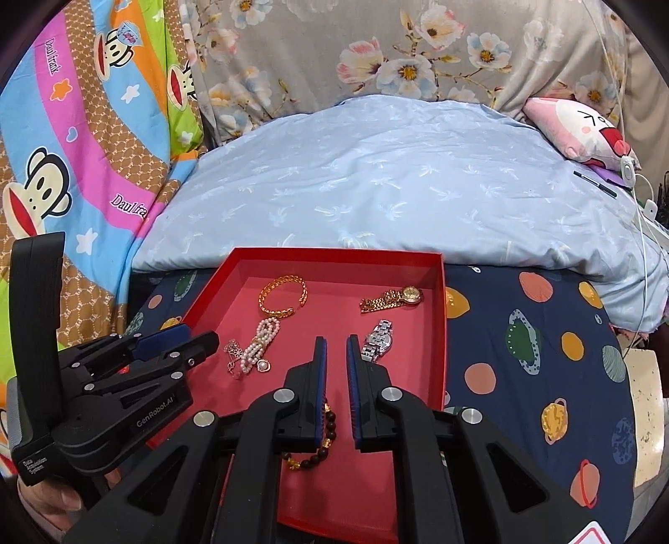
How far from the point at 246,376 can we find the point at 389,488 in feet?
0.534

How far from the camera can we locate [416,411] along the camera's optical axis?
0.219ft

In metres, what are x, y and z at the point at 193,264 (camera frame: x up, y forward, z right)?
(0.025, 0.340, -0.209)

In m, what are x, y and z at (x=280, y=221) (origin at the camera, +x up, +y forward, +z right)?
(0.083, 0.348, -0.076)

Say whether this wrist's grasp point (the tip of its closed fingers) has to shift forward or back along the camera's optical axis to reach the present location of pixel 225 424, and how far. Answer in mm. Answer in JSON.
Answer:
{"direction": "back", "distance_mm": 64}

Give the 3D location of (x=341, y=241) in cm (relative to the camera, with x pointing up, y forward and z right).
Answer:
(4.5, 29.0, 0.7)

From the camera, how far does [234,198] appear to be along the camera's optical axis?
1.425ft

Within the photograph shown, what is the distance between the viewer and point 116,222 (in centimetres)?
39.7

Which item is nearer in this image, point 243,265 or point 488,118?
point 243,265

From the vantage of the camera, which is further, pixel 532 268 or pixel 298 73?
pixel 298 73

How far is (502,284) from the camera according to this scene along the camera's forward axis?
0.793ft

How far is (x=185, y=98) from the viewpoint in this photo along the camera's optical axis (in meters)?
0.629

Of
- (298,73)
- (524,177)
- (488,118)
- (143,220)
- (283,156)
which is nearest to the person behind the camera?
(524,177)

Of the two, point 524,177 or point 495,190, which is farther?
point 524,177

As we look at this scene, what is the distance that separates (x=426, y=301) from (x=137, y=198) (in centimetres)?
61.8

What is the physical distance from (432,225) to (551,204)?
0.784 ft

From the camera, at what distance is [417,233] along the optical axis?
0.931 feet

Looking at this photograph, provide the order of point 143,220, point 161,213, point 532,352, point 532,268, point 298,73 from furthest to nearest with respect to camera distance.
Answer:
point 298,73
point 161,213
point 143,220
point 532,268
point 532,352

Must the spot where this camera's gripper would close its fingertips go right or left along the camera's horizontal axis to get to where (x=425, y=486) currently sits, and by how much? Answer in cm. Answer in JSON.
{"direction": "right", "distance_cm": 1.8}

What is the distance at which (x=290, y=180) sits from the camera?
0.444 m

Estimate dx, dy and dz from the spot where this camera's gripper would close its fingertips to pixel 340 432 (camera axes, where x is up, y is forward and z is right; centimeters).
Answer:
(-8.1, 5.0, 0.2)

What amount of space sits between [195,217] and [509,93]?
3.471ft

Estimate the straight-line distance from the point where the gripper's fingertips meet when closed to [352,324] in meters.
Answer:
0.124

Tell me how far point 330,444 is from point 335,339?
0.329ft

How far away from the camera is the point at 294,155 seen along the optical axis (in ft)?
1.845

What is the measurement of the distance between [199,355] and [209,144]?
99.3 centimetres

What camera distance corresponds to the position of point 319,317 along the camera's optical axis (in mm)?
265
